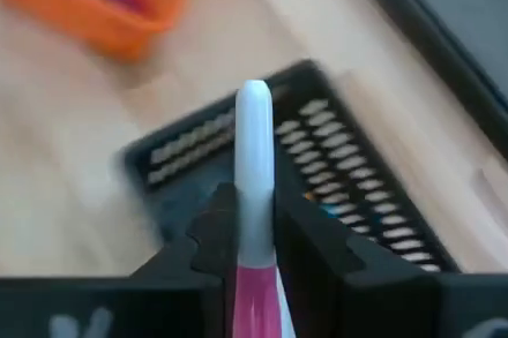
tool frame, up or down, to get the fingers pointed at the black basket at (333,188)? You'd move down.
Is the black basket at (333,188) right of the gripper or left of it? Should be right.
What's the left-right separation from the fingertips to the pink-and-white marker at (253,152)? Should be 0.1cm left.
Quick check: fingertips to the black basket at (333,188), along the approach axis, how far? Close to 8.6cm.
